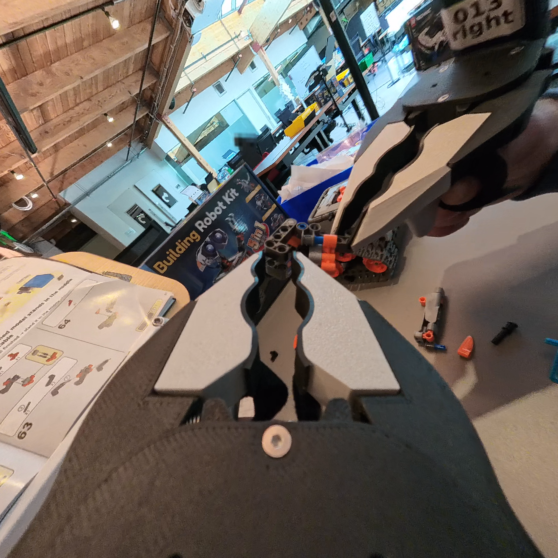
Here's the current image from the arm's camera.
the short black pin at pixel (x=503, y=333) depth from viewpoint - 20.5 cm
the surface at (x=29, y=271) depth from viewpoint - 32.5 cm
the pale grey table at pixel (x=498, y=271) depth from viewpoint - 24.8 cm
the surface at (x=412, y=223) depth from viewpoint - 15.7 cm
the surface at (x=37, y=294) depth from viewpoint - 30.0 cm
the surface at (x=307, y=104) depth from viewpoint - 360.1 cm
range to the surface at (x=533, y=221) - 26.1 cm
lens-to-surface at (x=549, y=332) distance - 19.1 cm
